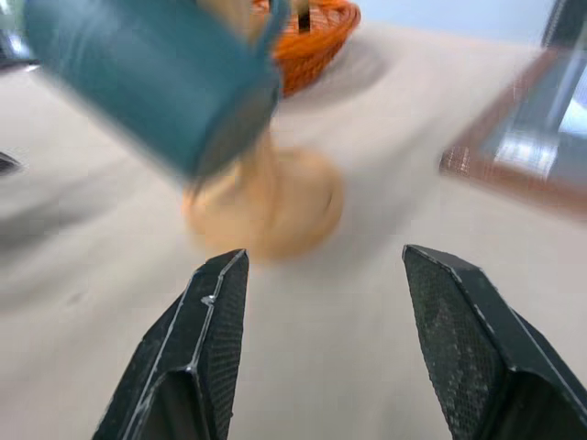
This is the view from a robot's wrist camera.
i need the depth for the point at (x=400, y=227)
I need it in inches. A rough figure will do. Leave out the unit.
9
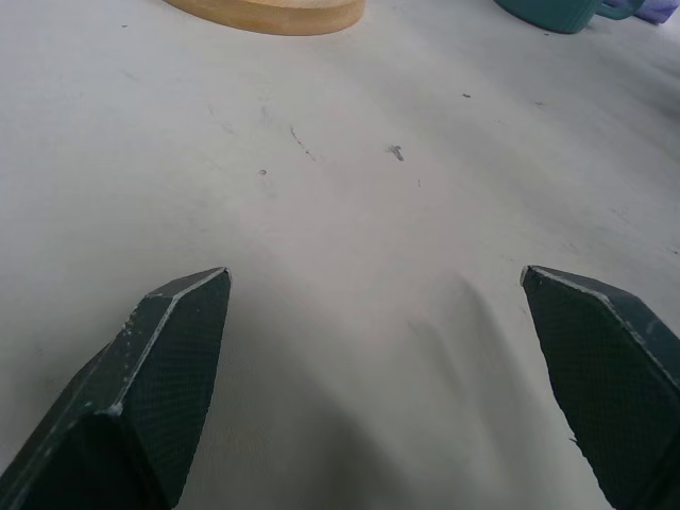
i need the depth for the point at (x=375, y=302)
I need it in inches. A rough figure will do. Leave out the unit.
5
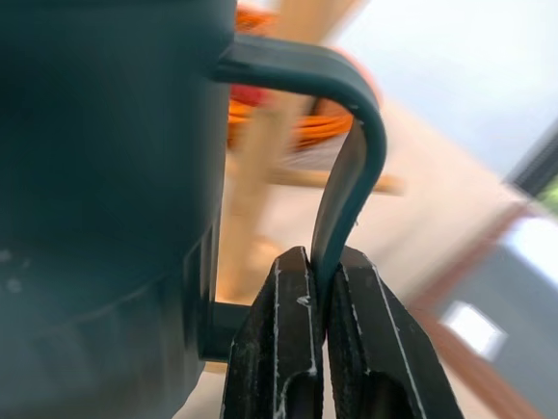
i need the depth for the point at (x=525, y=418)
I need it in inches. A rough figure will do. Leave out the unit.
10
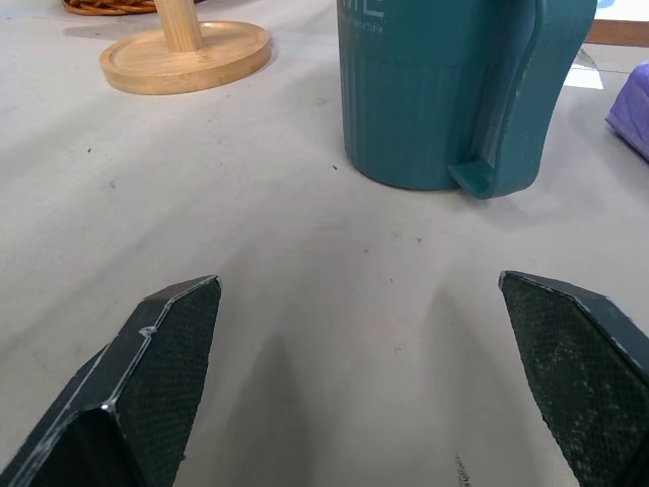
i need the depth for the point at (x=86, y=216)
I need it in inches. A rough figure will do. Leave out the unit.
7
